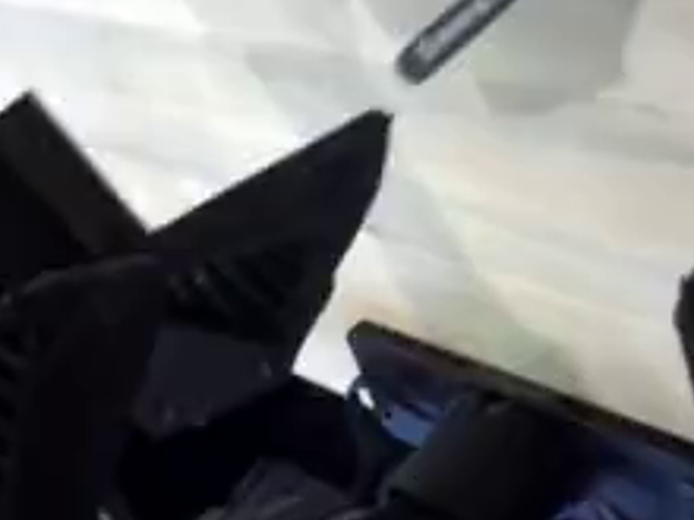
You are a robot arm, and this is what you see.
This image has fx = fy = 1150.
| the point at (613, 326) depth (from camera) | 425 millimetres |
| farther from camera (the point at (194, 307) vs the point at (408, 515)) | The point at (408, 515) |
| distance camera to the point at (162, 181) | 625 millimetres |
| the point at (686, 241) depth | 368 millimetres |
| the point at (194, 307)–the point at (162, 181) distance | 352 millimetres |
